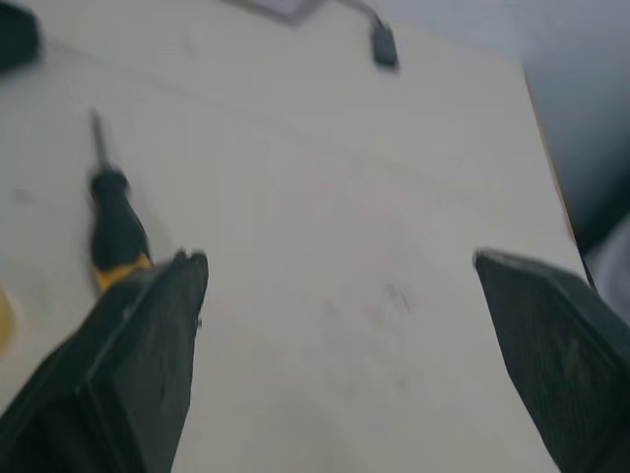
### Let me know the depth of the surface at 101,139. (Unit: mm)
The surface at 101,139 sits about 249 millimeters away.

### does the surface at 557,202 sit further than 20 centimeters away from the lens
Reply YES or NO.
YES

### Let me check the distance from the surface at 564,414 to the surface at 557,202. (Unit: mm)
They're about 339 millimeters apart.

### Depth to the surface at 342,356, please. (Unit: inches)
It's 7.4 inches away.

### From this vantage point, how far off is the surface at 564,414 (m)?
The camera is 0.066 meters from the surface at 564,414.

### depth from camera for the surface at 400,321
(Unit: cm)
The camera is 20.9 centimeters from the surface at 400,321.

